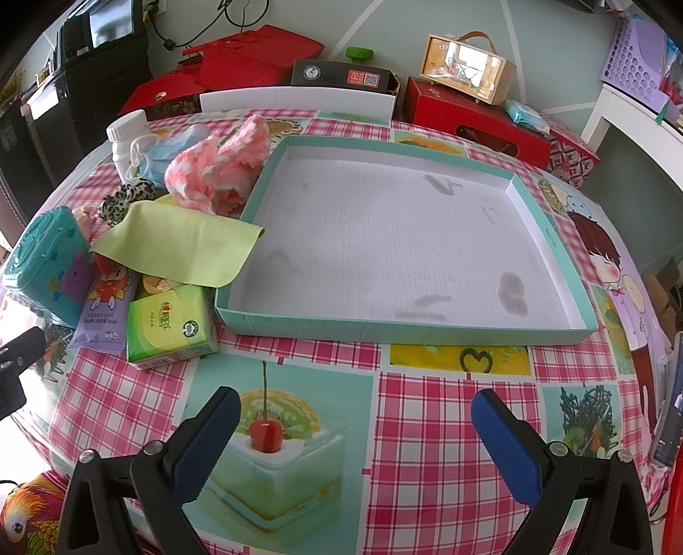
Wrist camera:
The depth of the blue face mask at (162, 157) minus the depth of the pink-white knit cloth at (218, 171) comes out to 4 cm.
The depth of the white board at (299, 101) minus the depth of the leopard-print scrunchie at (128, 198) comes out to 25 cm.
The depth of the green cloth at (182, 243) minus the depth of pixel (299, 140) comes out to -11 cm.
